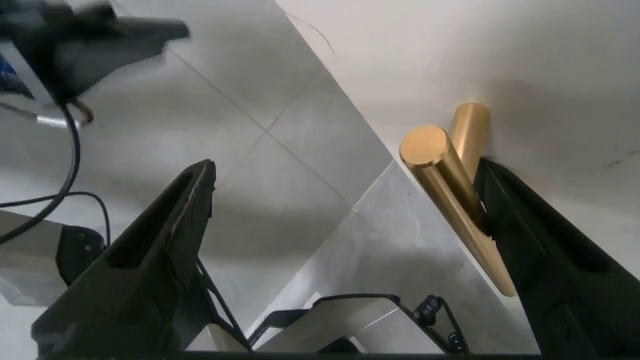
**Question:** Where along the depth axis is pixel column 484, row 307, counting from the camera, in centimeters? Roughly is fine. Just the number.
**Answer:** 67

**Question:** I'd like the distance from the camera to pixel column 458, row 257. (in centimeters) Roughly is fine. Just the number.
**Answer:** 75

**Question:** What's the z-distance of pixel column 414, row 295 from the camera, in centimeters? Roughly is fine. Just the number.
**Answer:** 78

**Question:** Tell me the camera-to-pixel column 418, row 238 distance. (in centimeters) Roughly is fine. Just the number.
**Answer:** 82

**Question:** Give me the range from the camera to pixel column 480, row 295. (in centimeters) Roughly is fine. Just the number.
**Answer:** 69

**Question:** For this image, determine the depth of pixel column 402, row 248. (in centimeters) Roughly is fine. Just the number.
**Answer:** 84

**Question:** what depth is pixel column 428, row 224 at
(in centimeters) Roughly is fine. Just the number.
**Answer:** 82

